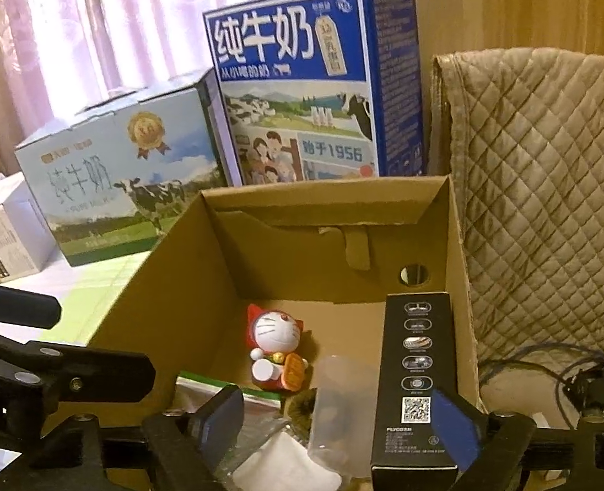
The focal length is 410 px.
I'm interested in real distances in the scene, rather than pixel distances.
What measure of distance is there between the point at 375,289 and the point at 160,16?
1311 mm

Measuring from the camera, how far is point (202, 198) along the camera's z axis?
0.358m

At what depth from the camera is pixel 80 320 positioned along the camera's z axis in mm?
453

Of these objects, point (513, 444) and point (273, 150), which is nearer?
point (513, 444)

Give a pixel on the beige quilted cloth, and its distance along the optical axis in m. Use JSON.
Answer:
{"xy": [559, 200], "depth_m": 0.475}

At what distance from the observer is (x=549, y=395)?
22.95 inches

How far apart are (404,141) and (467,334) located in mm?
277

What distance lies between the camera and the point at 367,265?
1.168 ft

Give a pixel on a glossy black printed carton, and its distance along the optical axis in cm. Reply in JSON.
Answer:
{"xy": [415, 382], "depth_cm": 21.5}

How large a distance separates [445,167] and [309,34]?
0.766ft

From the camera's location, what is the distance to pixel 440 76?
0.433m

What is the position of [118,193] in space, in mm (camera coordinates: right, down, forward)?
(-236, -71, 493)

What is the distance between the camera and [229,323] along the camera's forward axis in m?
0.395

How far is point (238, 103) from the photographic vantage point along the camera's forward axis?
47.5 cm

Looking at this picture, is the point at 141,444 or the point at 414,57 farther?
the point at 414,57

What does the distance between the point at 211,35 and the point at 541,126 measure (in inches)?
16.22

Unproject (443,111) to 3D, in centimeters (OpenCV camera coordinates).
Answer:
(16.0, -15.9, 44.3)

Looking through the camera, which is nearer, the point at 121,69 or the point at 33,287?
the point at 33,287

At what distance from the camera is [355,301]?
39.0 centimetres
